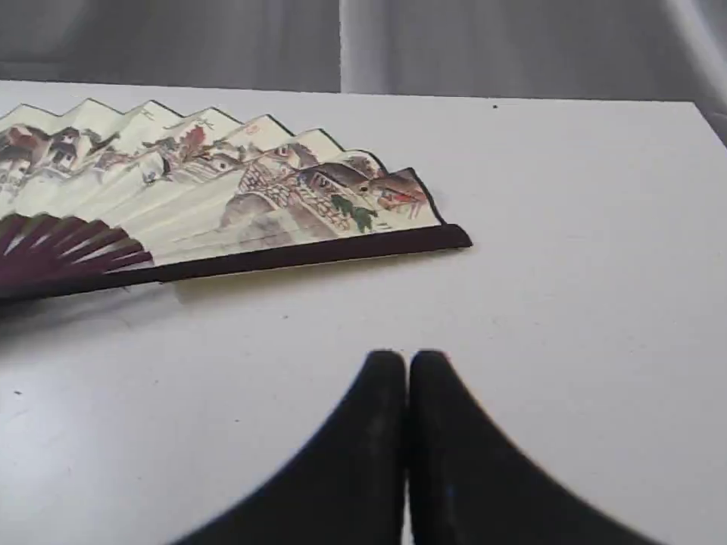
> which one closer to camera, the spot at pixel (108, 341) or the spot at pixel (154, 82)? Use a full sentence.
Weighing the spot at pixel (108, 341) against the spot at pixel (154, 82) for camera distance, the nearer is the spot at pixel (108, 341).
> Please tell me whether the spot at pixel (399, 283) or the spot at pixel (509, 520) is farther from the camera. Use a full sentence.
Of the spot at pixel (399, 283) and the spot at pixel (509, 520), the more remote from the camera is the spot at pixel (399, 283).
> what depth is the spot at pixel (49, 506) at
Use a full sentence.
Measured from the camera, the spot at pixel (49, 506) is 31.4 cm away.
> What's the spatial distance between the spot at pixel (391, 247) and the spot at pixel (399, 283)? Use a full sentence.
In the real scene, the spot at pixel (391, 247) and the spot at pixel (399, 283) are separated by 3.2 cm, point to point.
> Can you tell me whether the spot at pixel (391, 247) or the spot at pixel (418, 79) is closer to the camera? Use a full sentence.
Between the spot at pixel (391, 247) and the spot at pixel (418, 79), the one more in the foreground is the spot at pixel (391, 247).
